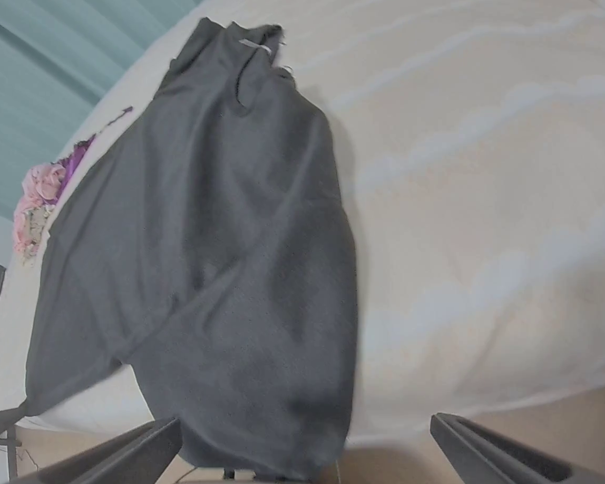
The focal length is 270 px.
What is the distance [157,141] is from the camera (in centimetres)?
31.6

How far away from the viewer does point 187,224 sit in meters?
0.181

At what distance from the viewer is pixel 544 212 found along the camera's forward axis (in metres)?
0.092

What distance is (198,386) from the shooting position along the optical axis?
123mm

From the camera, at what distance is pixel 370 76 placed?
0.602ft

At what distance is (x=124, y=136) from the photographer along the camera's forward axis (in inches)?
16.29

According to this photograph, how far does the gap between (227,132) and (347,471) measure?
0.572 metres

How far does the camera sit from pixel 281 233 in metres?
0.132

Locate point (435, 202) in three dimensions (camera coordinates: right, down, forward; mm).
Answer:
(61, -20, 120)

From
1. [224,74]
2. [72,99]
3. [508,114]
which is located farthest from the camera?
[72,99]

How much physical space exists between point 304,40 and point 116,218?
0.283 meters

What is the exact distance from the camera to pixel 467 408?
0.109 meters

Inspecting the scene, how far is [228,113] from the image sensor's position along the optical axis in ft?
0.787

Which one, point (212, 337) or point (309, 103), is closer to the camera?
point (212, 337)

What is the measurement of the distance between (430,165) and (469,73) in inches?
3.07

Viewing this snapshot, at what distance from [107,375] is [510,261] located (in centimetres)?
29.3

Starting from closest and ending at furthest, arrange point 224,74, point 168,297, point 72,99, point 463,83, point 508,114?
point 508,114 < point 463,83 < point 168,297 < point 224,74 < point 72,99

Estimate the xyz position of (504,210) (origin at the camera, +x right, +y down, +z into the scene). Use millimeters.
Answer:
(86, -16, 102)

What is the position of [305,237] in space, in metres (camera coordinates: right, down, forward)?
(0.001, -0.002, 0.131)

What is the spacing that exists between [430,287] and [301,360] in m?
0.064

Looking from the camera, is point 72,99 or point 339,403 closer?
point 339,403

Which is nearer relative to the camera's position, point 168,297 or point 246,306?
point 246,306

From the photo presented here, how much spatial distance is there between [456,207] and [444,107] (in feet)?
0.220
